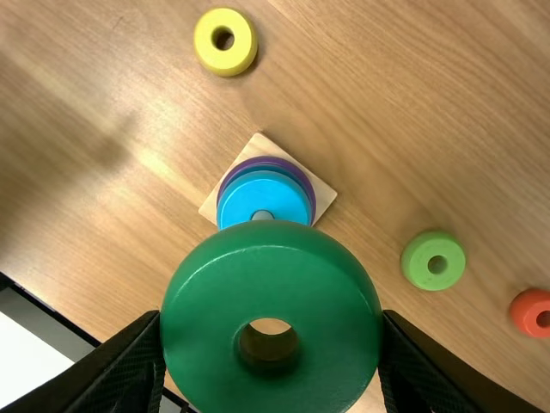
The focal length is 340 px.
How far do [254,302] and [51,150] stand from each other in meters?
0.292

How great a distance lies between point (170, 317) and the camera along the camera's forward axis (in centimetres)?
8.1

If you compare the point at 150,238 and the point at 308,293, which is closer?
the point at 308,293

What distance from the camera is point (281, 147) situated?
28.5 cm

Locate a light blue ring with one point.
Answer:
(249,197)

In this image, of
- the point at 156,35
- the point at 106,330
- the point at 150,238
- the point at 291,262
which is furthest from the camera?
the point at 106,330

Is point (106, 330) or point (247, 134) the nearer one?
point (247, 134)

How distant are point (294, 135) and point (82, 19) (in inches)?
7.67

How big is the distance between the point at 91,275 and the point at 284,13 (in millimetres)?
288

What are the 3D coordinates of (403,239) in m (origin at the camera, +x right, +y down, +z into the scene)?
(0.121, 0.028, 0.300)

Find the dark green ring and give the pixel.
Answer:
[271, 379]

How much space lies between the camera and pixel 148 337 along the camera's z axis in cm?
8.3

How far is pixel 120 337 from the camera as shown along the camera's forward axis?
7.5cm

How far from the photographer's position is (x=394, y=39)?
0.864 feet

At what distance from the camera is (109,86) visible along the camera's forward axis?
0.908ft

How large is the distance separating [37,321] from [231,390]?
0.362 m

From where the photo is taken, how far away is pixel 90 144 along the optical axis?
288mm

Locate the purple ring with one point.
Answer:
[302,177]

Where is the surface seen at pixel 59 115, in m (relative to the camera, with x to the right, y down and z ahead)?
(-0.180, -0.079, 0.283)

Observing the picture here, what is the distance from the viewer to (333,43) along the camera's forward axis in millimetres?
265
